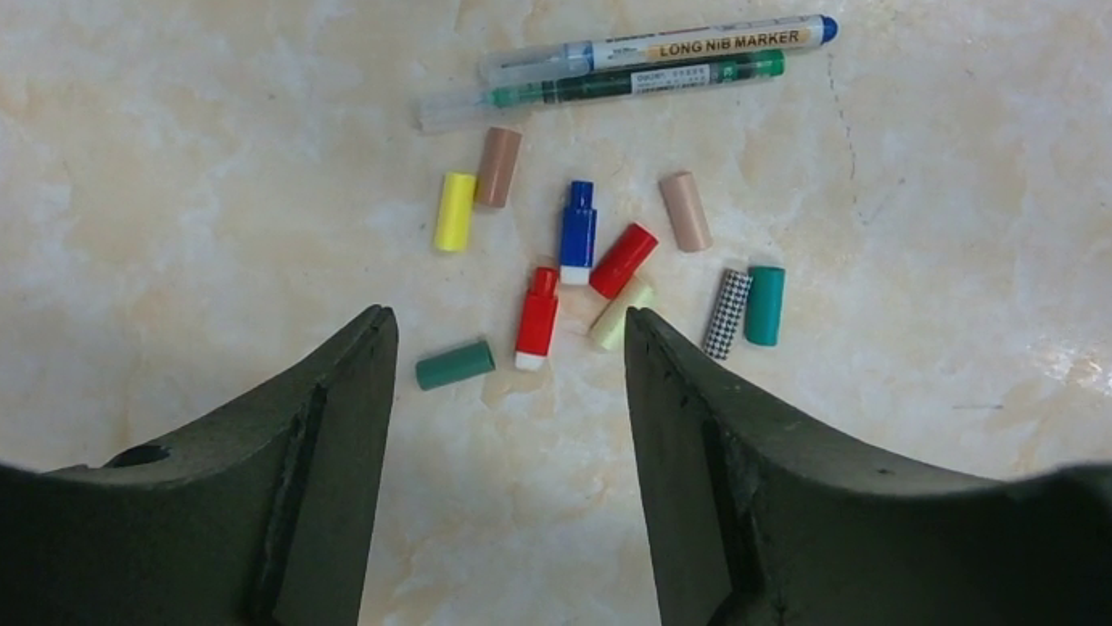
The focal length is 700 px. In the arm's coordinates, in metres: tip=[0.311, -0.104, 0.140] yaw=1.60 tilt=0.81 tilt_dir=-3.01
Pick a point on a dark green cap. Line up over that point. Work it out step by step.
Dark green cap: pixel (454, 364)
Where the gripper would land: (542, 268)
Offset right in the picture ≈ -0.034 m
Offset up in the picture ≈ -0.038 m
Picture right, in the arm's axes = (cos(yaw), sin(yaw)) = (cos(1.60), sin(1.60)) = (-0.029, 1.000)
Picture up, in the arm's axes = (-sin(yaw), cos(yaw)) = (-1.000, -0.029)
Move = offset right × picture right + offset up × picture up = -0.034 × (-0.029, 1.000) + (-0.038) × (-1.000, -0.029) = (0.039, -0.033) m
New position = tip + move = (0.311, -0.104) + (0.039, -0.033) = (0.350, -0.137) m
Distance to move = √(0.039² + (-0.033)²) = 0.051 m
Lined up before moving (within 0.02 m)? 0.051 ≥ 0.02, so no
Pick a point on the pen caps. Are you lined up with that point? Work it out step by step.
Pen caps: pixel (578, 256)
Where the gripper would land: (542, 268)
Offset right in the picture ≈ 0.014 m
Offset up in the picture ≈ 0.006 m
Picture right, in the arm's axes = (cos(yaw), sin(yaw)) = (cos(1.60), sin(1.60)) = (-0.029, 1.000)
Picture up, in the arm's axes = (-sin(yaw), cos(yaw)) = (-1.000, -0.029)
Move = offset right × picture right + offset up × picture up = 0.014 × (-0.029, 1.000) + 0.006 × (-1.000, -0.029) = (-0.006, 0.014) m
New position = tip + move = (0.311, -0.104) + (-0.006, 0.014) = (0.305, -0.090) m
Distance to move = √((-0.006)² + 0.014²) = 0.015 m
Lined up (within 0.02 m)? 0.015 < 0.02, so yes
